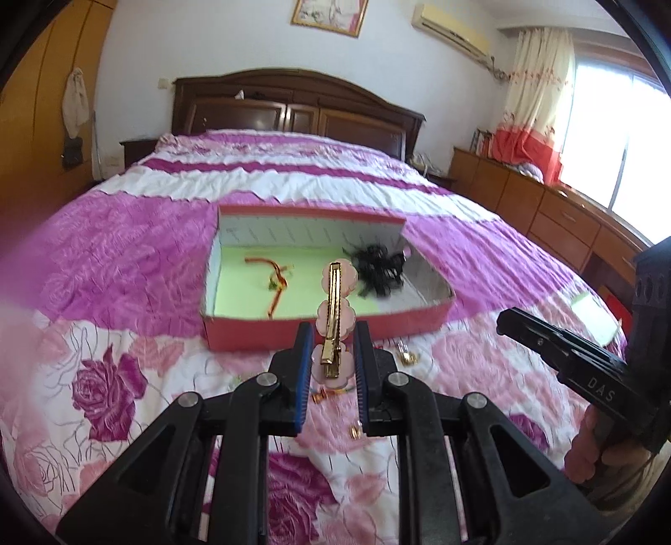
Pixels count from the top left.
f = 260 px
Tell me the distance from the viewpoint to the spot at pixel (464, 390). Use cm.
21.8cm
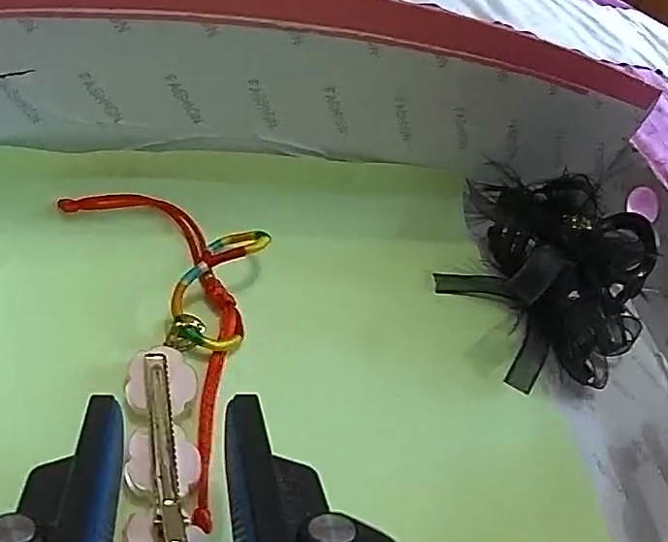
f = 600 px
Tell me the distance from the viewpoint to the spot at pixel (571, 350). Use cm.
20.2cm
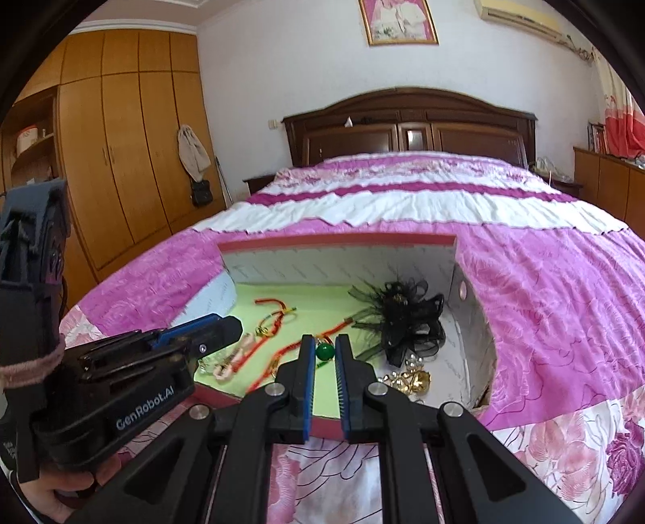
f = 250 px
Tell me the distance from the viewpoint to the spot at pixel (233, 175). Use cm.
219.5cm
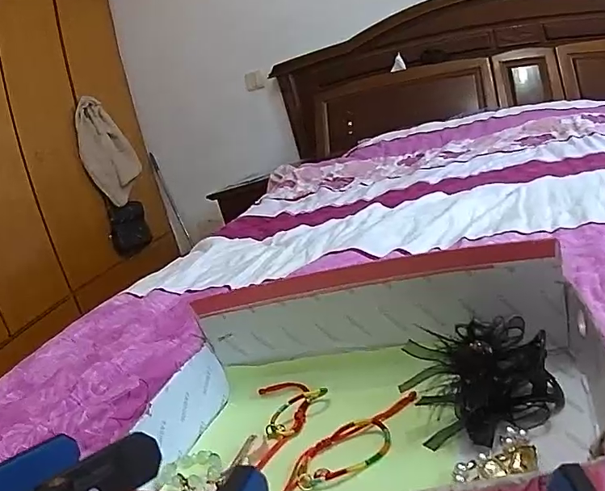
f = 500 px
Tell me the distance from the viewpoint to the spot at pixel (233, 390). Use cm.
38.7cm
